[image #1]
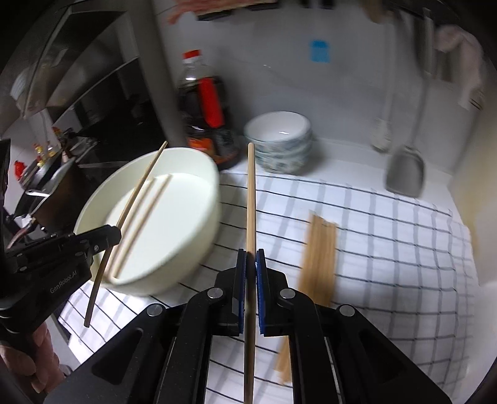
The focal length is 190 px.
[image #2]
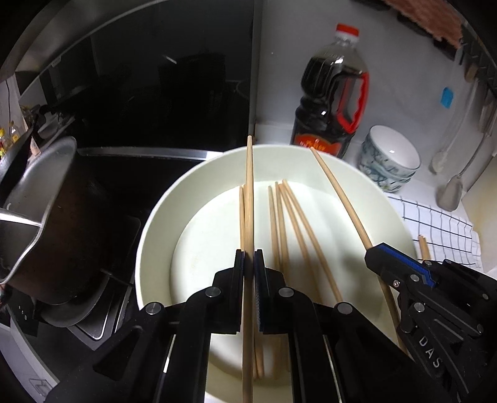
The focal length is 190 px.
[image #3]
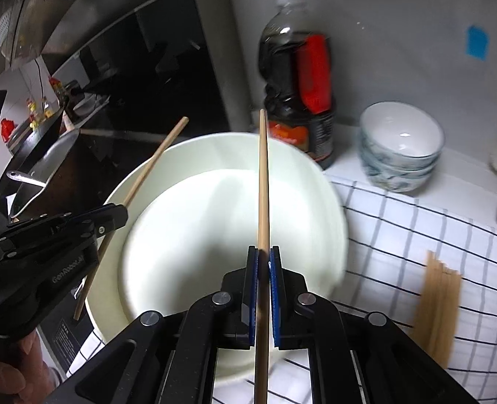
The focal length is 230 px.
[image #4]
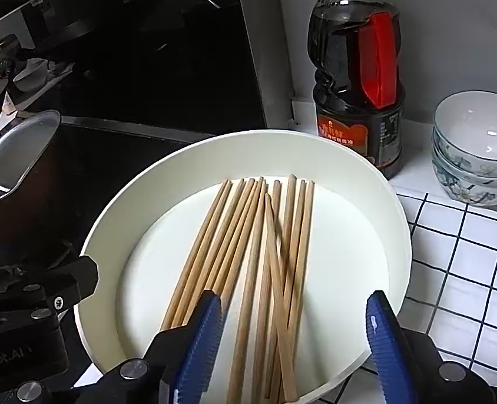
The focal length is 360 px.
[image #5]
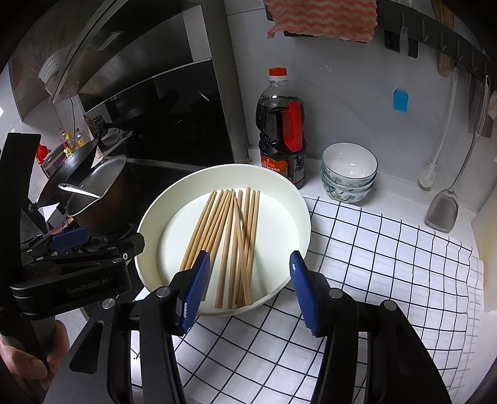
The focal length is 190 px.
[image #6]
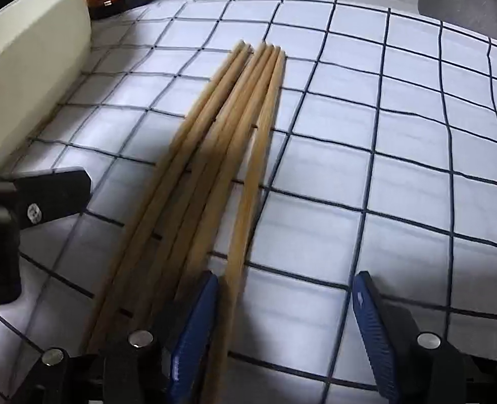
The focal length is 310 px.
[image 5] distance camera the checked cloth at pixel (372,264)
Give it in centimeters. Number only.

27.8

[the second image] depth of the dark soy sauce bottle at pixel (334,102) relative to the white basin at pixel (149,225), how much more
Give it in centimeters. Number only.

5.0

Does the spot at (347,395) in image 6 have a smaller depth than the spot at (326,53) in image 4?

yep

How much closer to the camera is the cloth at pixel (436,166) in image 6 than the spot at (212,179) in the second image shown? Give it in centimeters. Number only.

8.1

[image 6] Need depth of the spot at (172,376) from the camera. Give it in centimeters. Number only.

6.9

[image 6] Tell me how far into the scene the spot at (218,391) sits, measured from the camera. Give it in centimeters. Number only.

10.2

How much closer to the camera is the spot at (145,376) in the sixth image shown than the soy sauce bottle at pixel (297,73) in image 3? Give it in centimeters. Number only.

16.1

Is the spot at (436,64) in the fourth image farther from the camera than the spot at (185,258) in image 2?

yep

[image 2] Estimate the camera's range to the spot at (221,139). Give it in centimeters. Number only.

30.9

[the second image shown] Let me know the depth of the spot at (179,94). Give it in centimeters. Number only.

24.8

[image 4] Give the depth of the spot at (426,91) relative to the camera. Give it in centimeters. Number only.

38.8

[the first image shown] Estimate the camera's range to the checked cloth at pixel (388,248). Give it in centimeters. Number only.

23.4

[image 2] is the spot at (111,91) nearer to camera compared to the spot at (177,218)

nope

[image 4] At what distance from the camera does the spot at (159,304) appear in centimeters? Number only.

32.5

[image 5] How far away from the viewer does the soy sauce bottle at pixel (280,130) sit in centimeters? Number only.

33.1

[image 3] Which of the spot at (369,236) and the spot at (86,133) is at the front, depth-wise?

spot at (369,236)

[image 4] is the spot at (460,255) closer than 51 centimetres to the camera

yep

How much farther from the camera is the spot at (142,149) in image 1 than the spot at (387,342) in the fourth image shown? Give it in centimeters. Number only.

36.5

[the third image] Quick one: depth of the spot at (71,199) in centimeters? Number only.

25.2

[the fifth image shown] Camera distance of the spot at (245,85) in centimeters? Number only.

37.3

